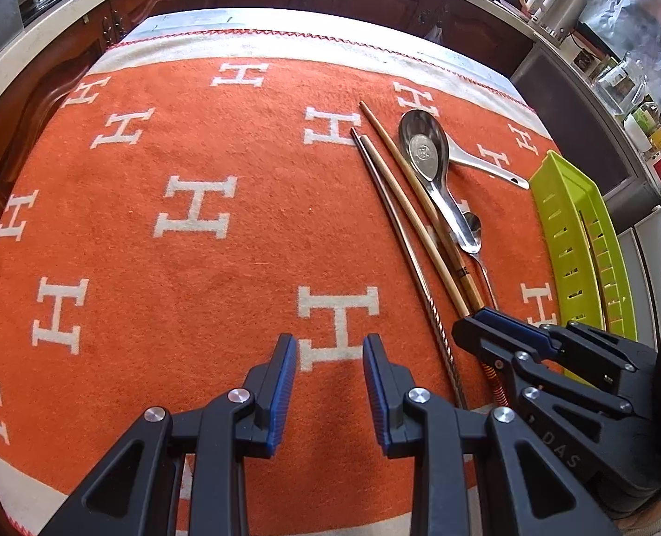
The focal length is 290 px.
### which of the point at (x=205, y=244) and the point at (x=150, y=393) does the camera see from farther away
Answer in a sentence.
Of the point at (x=205, y=244) and the point at (x=150, y=393), the one sitting further away is the point at (x=205, y=244).

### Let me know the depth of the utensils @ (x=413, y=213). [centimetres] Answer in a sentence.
Judging by eye, the utensils @ (x=413, y=213) are 18.5 cm from the camera.

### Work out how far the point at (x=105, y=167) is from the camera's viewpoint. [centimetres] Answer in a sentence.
The camera is separated from the point at (x=105, y=167) by 15.1 cm.

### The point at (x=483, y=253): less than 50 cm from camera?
yes

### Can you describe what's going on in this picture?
Black gripper jaws are over a table covered by an orange cloth with a pale letter H pattern, with spoons, chopsticks and a green plastic basket toward the right.

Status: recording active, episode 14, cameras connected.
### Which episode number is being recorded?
Episode 14.

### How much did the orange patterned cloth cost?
I can't tell its price from the photo.

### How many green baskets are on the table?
There is one green basket.

